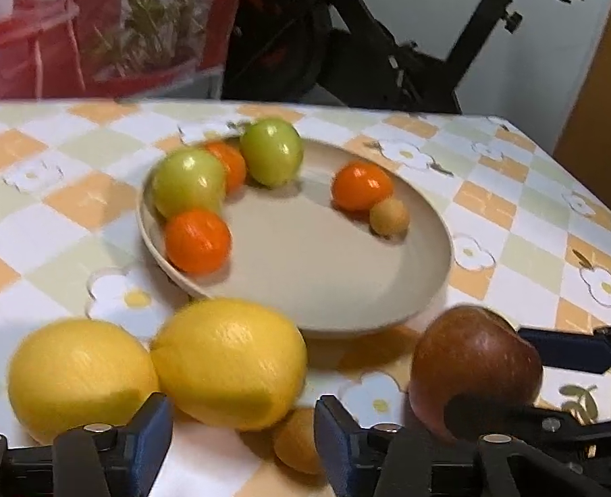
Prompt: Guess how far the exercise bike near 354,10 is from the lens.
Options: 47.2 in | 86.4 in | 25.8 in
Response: 47.2 in

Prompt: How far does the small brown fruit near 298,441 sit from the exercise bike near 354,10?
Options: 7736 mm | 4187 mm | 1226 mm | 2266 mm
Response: 1226 mm

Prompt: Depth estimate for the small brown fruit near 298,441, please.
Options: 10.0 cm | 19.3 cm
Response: 19.3 cm

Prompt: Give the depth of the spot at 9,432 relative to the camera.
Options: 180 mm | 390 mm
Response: 180 mm

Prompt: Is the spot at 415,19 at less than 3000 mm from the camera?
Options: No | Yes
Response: Yes

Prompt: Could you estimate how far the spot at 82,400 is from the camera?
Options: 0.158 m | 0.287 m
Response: 0.158 m

